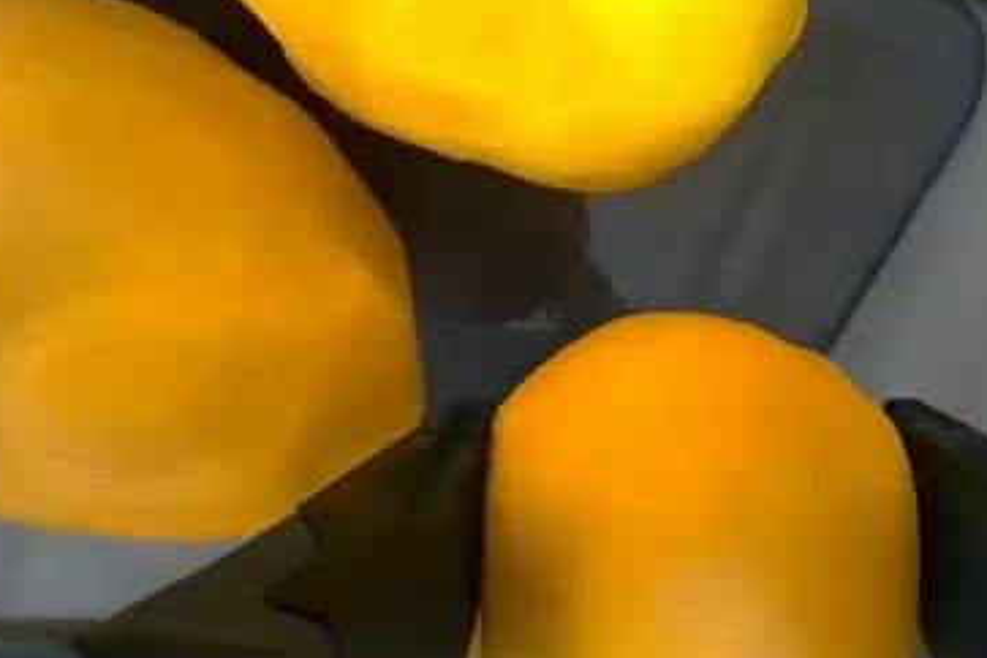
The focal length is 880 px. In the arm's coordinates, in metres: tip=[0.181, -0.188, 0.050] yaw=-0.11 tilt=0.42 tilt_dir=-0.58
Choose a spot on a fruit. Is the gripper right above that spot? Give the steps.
Fruit: at (700, 637)
Going straight down, the gripper lands at: (699, 446)
Error right in the image ≈ -0.014 m
Error up in the image ≈ 0.005 m, after correcting for the viewing angle (in raw pixels, the point is below the landing spot)
Image right, in the arm's axes = (cos(yaw), sin(yaw)) = (cos(-0.11), sin(-0.11)) = (0.994, -0.110)
Image up, in the arm's axes = (-sin(yaw), cos(yaw)) = (0.110, 0.994)
Move = error right · image right + error up · image up = -0.014 · (0.994, -0.110) + 0.005 · (0.110, 0.994) = (-0.013, 0.007) m
New position = tip + move = (0.181, -0.188) + (-0.013, 0.007) = (0.168, -0.181) m
Length of the move = √((-0.013)² + 0.007²) = 0.015 m
Lined up (within 0.02 m)? 0.015 < 0.02, so yes
